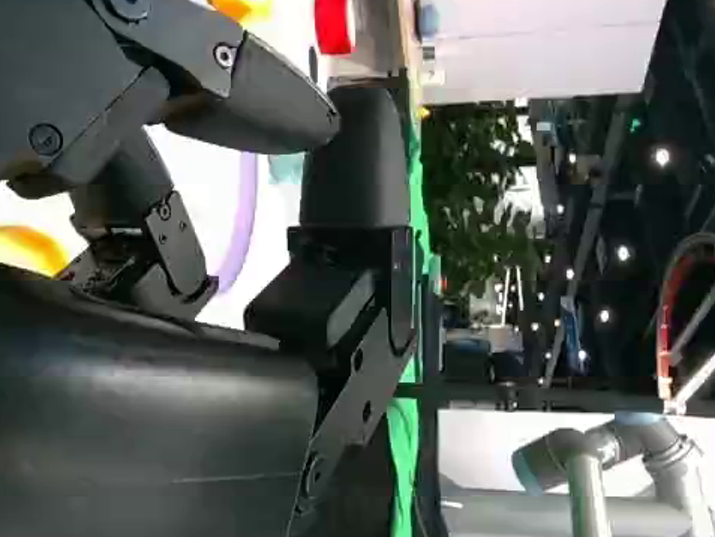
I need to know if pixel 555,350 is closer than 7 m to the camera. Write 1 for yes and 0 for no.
1
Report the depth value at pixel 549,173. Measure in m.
4.74 m
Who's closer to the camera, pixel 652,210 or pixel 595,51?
Pixel 595,51
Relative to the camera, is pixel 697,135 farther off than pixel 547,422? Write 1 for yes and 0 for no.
1
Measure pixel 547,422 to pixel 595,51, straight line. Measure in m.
1.41 m
